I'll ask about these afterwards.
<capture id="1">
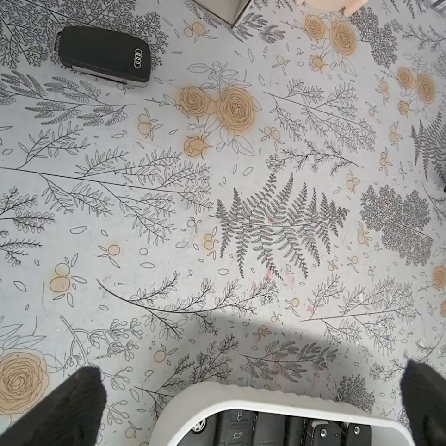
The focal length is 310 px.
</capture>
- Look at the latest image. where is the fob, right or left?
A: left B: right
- A
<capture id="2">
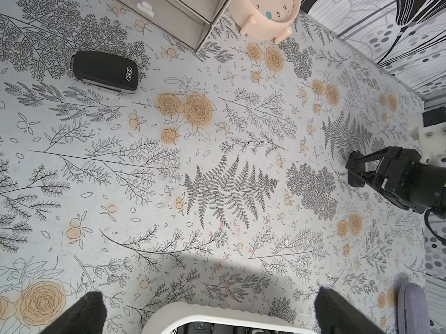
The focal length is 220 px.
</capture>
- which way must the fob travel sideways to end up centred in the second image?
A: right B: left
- A
